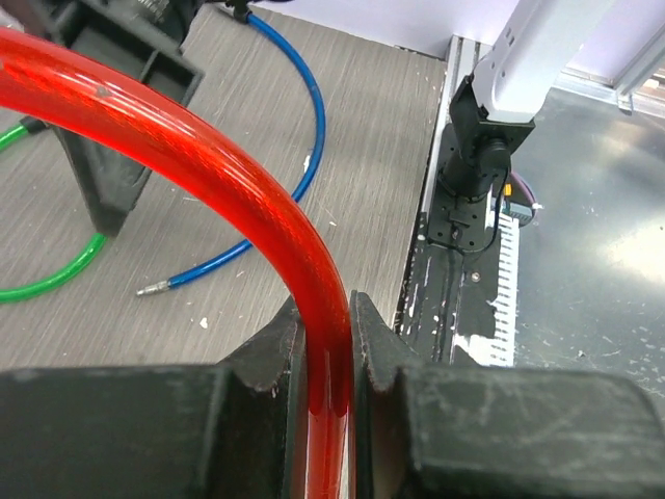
Can you tell how much farther the camera is from pixel (307, 142) than from pixel (473, 138) (centimeters)? 13.0 centimeters
Which one is closer up, pixel (282, 113) or pixel (308, 30)? Pixel (282, 113)
depth of pixel (206, 313)
(in centimeters) 42.4 centimeters
Judge whether pixel (576, 194) lies more than 40 centimeters away from the camera. Answer yes or no. Yes
